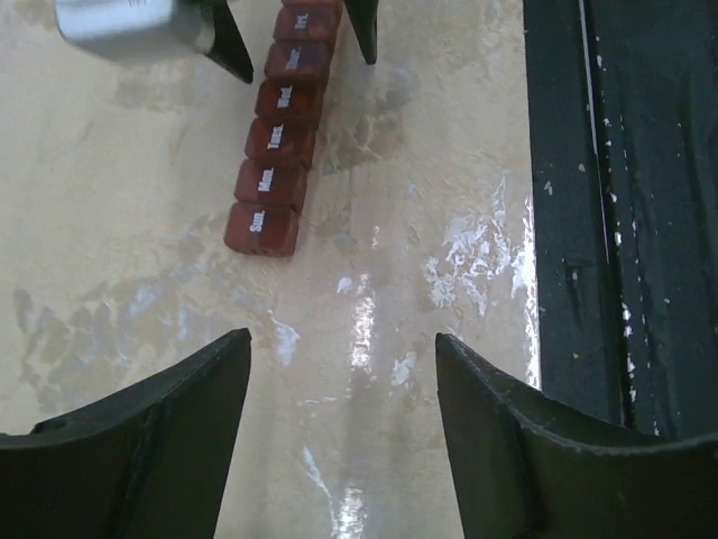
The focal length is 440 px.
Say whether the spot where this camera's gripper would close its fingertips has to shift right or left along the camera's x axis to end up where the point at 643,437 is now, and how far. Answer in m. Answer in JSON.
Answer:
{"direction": "right", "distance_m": 0.055}

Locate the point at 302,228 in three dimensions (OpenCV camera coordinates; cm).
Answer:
(-3.9, -2.7, 27.0)

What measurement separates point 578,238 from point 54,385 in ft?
1.07

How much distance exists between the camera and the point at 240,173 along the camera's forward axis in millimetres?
262

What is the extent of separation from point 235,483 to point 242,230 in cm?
14.0

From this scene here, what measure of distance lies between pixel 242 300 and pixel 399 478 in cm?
13.5

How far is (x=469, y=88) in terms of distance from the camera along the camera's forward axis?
0.906ft

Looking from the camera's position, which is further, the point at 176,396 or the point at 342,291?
the point at 342,291

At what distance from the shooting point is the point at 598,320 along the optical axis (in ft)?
0.75

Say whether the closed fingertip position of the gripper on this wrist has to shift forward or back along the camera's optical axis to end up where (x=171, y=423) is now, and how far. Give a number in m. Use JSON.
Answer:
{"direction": "back", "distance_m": 0.062}

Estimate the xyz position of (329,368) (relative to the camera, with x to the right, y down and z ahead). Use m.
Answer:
(-0.021, 0.053, 0.245)

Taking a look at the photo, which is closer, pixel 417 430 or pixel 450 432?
pixel 450 432

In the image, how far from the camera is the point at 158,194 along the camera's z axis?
29.5 centimetres

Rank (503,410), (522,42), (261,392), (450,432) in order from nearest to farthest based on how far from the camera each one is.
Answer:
1. (503,410)
2. (450,432)
3. (261,392)
4. (522,42)

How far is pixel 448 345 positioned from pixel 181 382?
0.07 m

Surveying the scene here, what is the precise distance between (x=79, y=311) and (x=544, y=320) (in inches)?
11.30

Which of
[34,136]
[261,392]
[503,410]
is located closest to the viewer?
[503,410]

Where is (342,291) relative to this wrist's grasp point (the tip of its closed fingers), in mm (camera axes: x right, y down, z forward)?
(-5, -14, 107)

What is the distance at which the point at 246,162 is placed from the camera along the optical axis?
26.3cm

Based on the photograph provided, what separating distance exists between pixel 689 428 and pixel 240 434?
0.743 feet

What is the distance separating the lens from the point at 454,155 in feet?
0.87

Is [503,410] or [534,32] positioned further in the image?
[534,32]

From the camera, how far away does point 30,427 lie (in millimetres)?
267

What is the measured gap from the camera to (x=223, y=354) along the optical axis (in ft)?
0.39

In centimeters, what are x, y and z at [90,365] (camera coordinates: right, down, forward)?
(-17.3, 5.8, 27.1)

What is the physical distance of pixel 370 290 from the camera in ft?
0.83

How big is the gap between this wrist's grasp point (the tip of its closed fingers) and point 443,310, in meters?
0.11
